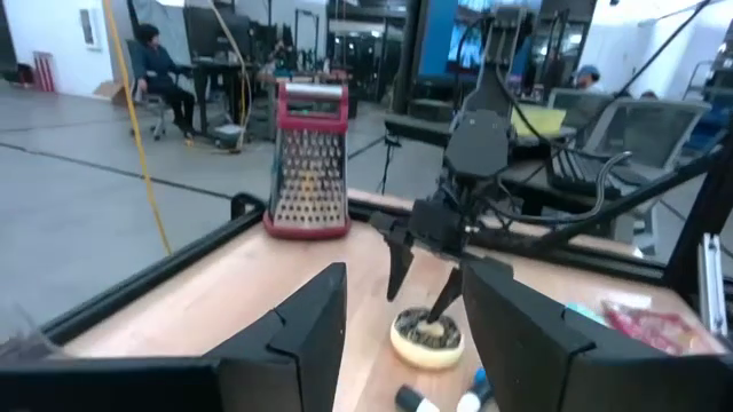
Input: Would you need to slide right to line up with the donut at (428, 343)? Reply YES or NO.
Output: YES
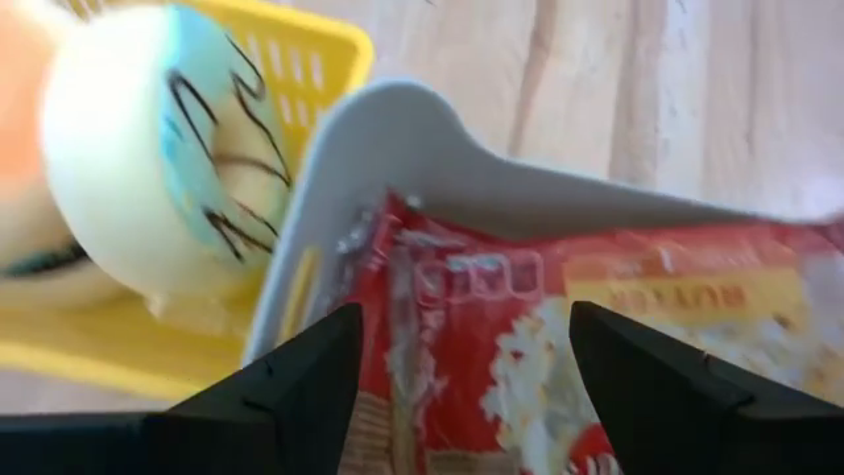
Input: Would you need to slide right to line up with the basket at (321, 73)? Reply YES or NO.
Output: NO
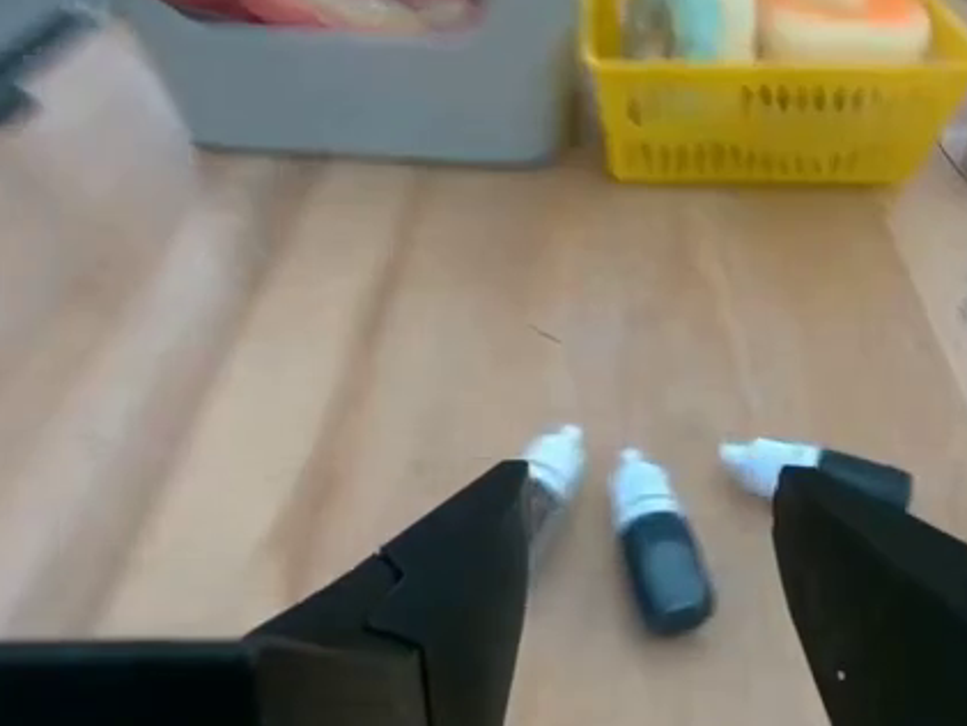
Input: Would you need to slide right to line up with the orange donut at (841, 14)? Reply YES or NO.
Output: YES
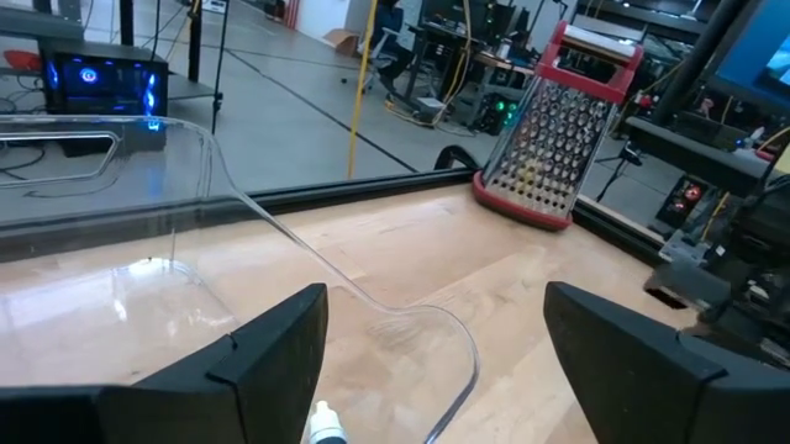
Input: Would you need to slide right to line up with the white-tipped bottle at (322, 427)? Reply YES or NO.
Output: NO
